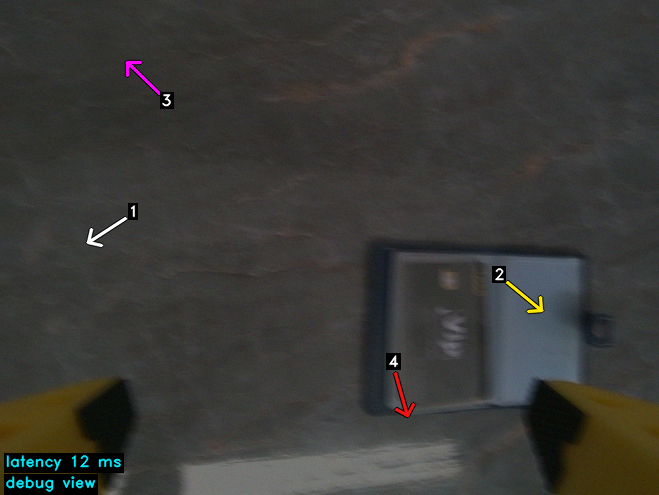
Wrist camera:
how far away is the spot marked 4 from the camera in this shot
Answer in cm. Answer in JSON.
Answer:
{"value_cm": 25.2}
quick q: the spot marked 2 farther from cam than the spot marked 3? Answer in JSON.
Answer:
{"value": true}
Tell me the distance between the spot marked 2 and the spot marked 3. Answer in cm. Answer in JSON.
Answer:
{"value_cm": 29.1}
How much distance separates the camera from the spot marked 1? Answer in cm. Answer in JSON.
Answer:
{"value_cm": 21.3}
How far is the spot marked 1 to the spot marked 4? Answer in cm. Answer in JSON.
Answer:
{"value_cm": 21.1}
